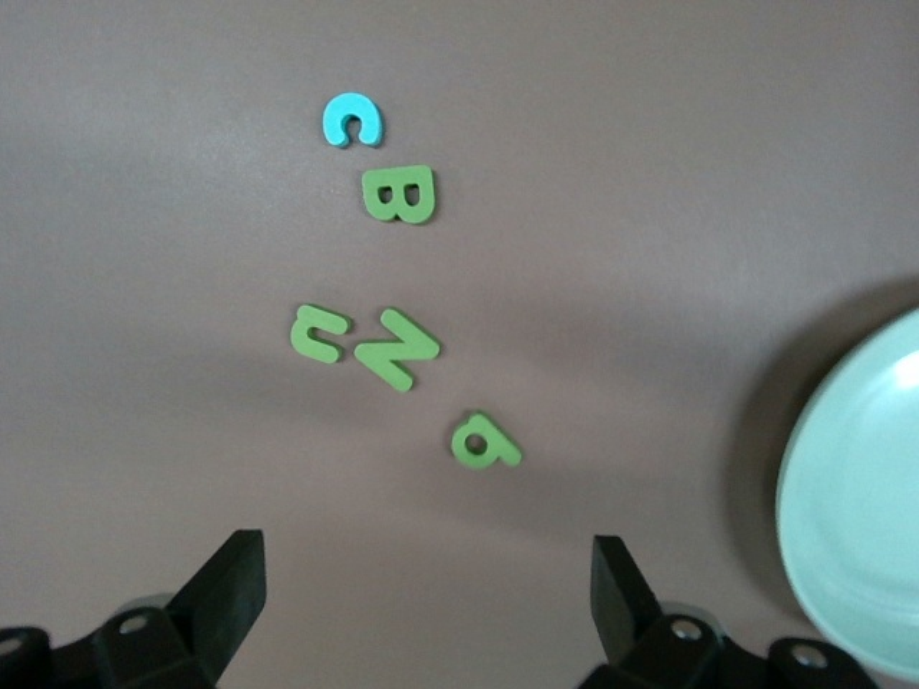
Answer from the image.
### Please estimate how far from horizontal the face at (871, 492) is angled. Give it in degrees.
1°.

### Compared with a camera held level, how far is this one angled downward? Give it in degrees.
80°.

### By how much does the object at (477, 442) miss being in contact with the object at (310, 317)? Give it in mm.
65 mm.

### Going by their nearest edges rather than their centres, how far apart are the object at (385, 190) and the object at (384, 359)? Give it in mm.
39 mm.

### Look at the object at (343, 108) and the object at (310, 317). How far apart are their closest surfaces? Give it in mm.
71 mm.

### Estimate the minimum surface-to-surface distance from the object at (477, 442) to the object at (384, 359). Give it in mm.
31 mm.

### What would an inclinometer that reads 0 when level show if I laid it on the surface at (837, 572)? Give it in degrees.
22°.

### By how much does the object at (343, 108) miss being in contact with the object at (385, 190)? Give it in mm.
9 mm.

